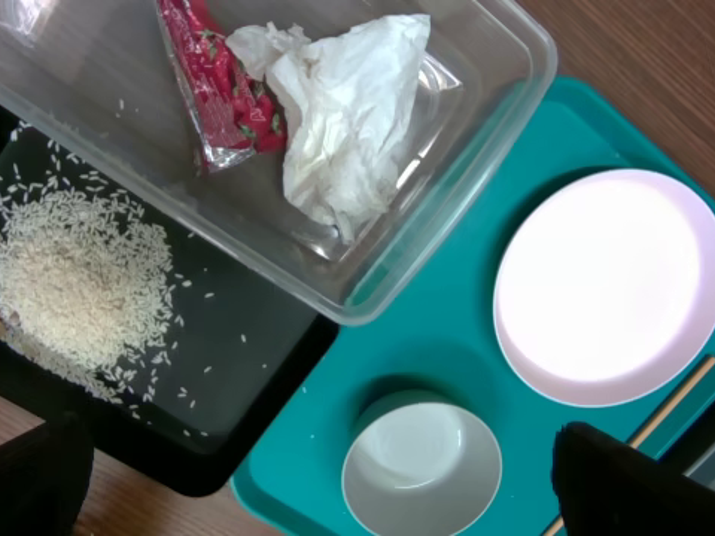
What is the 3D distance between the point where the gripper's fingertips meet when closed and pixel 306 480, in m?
0.344

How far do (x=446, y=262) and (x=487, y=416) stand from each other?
0.458ft

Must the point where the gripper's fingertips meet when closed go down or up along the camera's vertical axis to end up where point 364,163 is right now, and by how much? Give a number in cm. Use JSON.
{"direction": "up", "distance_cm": 10.2}

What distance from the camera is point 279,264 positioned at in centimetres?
33.4

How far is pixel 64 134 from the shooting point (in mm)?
233

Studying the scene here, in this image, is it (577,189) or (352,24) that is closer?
(352,24)

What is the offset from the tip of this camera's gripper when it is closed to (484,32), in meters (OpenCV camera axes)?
(0.076, -0.162, 0.171)

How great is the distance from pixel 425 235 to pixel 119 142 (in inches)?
8.52

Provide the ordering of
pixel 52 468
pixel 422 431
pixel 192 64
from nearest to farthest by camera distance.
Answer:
pixel 52 468
pixel 192 64
pixel 422 431

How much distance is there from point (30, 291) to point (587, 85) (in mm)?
429

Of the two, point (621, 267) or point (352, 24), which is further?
point (621, 267)

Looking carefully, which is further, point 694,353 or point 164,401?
point 694,353

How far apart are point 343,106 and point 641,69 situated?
23.3 centimetres

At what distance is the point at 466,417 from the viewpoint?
377mm

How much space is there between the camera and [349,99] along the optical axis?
29.5 cm

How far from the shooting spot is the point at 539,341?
15.75 inches

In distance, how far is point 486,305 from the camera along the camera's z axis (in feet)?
1.281

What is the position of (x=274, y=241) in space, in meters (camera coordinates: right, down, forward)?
(-0.060, -0.019, 0.349)

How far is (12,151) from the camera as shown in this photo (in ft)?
1.040

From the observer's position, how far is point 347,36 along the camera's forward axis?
287 mm

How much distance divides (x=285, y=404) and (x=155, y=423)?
107 millimetres

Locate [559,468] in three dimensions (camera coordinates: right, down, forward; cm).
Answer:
(3.9, 3.9, 9.7)

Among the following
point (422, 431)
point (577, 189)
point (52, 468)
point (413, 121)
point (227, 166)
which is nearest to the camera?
point (52, 468)

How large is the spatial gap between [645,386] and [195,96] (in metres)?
0.409

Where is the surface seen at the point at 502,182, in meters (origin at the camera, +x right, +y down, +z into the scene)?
(0.108, -0.064, 0.370)

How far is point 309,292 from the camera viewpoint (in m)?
0.267

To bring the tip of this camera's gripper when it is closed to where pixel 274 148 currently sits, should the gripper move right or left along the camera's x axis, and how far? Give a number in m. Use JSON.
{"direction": "left", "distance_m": 0.048}
